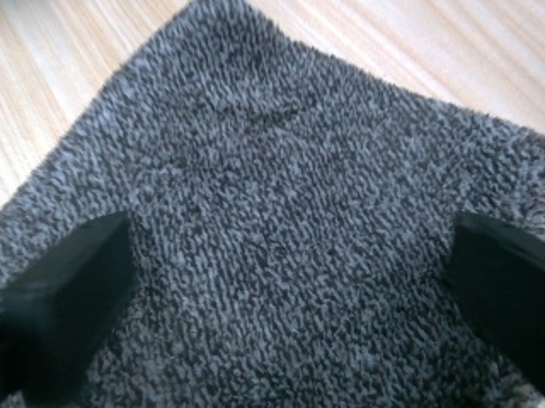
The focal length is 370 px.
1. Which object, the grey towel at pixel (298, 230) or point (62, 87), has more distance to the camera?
Point (62, 87) is deeper.
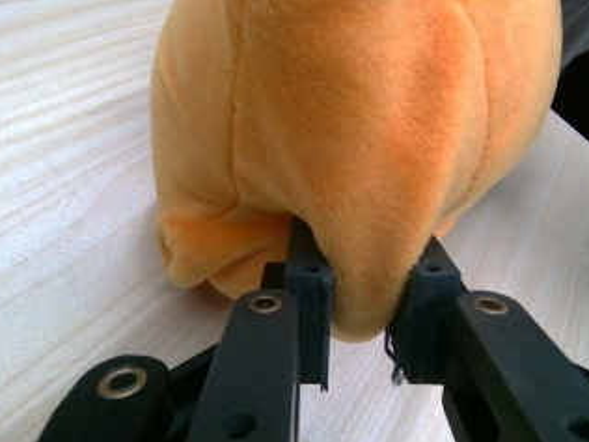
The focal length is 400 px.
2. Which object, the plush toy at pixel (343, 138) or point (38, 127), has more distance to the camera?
Point (38, 127) is deeper.
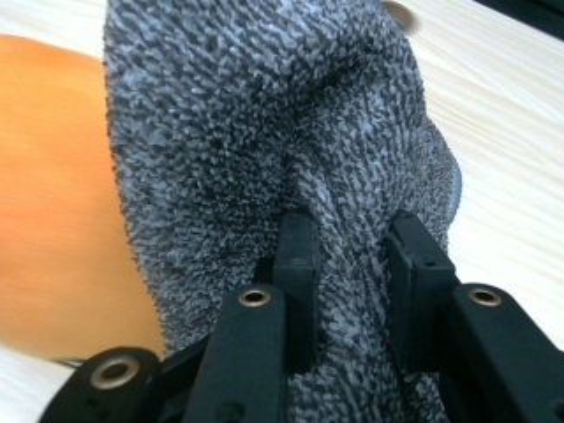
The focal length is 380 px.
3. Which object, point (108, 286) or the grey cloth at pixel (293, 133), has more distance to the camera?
Point (108, 286) is deeper.
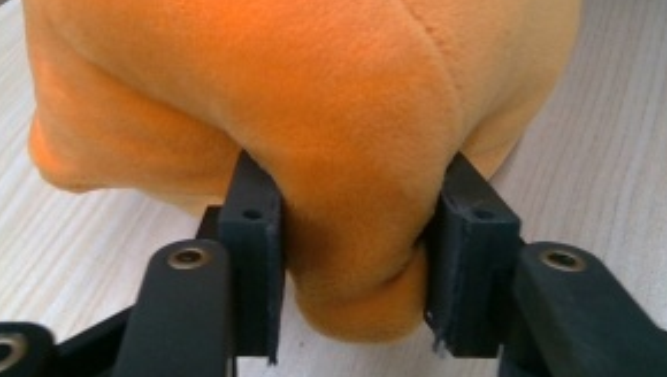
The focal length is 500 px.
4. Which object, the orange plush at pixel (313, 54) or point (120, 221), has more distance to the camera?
Point (120, 221) is deeper.
